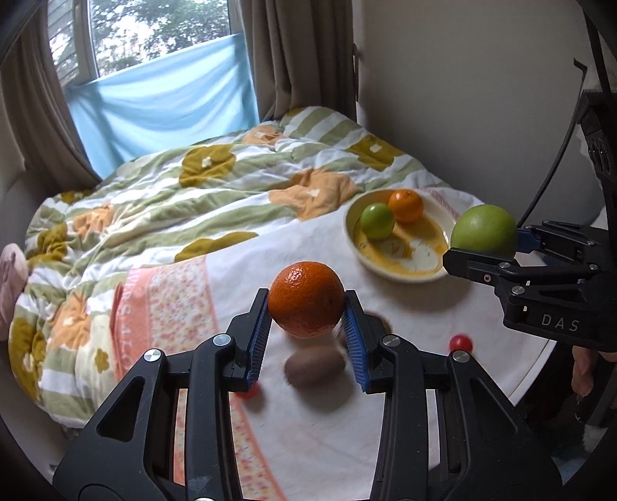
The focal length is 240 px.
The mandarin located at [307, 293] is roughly 1.4 inches across.
